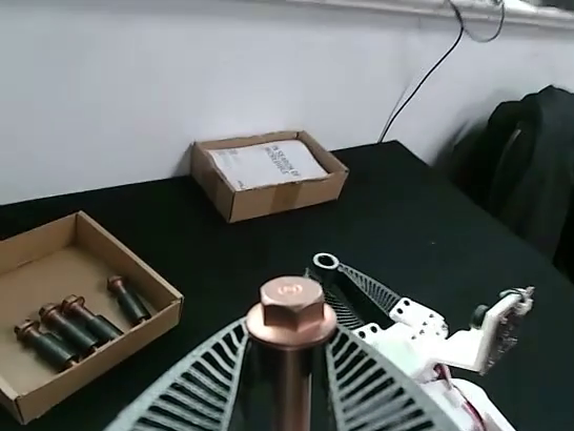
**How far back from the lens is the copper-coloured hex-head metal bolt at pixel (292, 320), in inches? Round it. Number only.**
4

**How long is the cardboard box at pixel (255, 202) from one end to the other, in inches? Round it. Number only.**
8

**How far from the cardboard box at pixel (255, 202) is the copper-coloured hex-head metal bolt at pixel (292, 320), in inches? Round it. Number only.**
20

